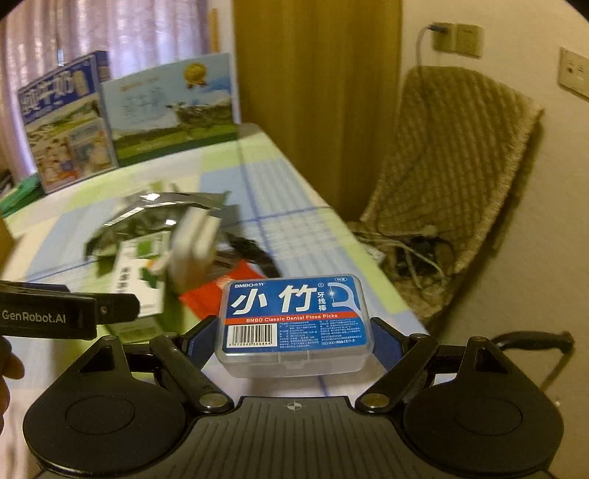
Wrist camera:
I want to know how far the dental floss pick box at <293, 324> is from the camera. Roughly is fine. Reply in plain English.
The estimated depth of the dental floss pick box at <293, 324> from the camera is 0.12 metres.
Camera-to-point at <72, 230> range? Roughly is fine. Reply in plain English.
The estimated depth of the point at <72, 230> from the camera is 0.34 metres.
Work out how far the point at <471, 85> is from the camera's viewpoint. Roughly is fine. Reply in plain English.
The photo places the point at <471, 85> at a depth of 0.44 metres.
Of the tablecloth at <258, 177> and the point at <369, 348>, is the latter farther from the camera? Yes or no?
No
